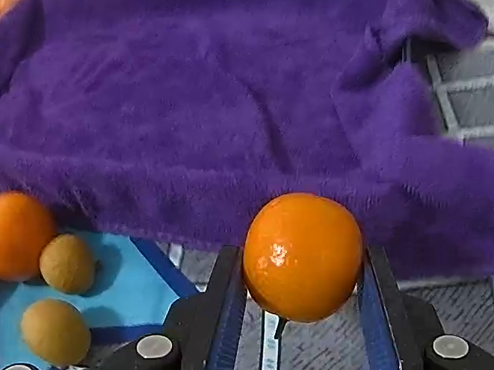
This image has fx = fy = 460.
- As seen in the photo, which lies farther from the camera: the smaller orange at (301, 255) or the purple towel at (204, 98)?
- I think the purple towel.
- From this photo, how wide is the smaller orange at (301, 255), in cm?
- Around 2.8 centimeters, I'd say.
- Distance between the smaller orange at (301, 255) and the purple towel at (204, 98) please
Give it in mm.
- About 167 millimeters, straight-line.
